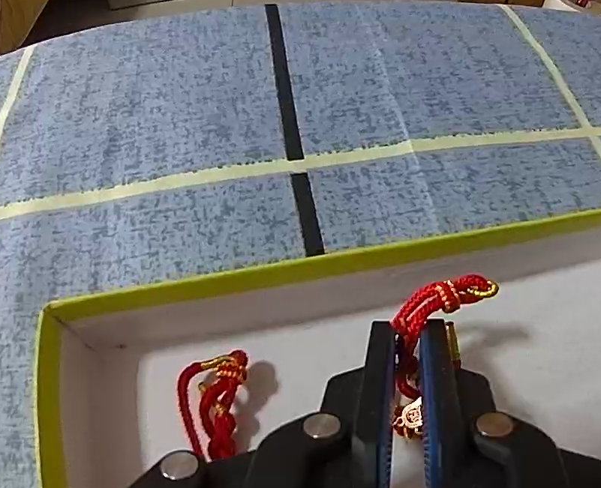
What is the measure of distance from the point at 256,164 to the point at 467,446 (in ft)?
0.471

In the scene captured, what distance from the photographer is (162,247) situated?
16.9cm

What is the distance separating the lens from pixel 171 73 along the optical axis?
0.216 metres

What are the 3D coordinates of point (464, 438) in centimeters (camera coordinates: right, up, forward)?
(2.6, -3.4, 7.0)

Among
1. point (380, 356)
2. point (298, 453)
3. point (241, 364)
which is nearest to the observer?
point (298, 453)

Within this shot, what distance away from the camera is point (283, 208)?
177 mm

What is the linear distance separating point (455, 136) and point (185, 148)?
0.393 ft

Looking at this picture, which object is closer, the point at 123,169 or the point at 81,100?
the point at 123,169

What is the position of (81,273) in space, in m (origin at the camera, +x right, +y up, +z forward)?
(-0.085, -0.012, 0.163)

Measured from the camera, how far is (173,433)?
0.439 ft

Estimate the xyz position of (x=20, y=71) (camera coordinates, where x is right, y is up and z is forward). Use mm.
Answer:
(-172, 94, 223)

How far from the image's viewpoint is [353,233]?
17.2 centimetres

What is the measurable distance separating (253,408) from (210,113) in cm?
12.9

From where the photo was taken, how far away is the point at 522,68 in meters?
0.222

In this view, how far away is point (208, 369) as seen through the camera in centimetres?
13.8

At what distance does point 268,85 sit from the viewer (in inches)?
8.31

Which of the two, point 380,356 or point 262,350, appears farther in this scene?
point 262,350

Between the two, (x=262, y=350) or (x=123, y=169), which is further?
(x=123, y=169)

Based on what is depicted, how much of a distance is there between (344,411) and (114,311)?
3.08 inches

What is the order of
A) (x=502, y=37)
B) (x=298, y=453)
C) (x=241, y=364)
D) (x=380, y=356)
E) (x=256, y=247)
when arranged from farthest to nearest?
1. (x=502, y=37)
2. (x=256, y=247)
3. (x=241, y=364)
4. (x=380, y=356)
5. (x=298, y=453)

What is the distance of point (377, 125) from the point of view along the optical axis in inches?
7.80

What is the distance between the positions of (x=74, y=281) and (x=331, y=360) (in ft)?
0.327

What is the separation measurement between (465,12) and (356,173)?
155mm
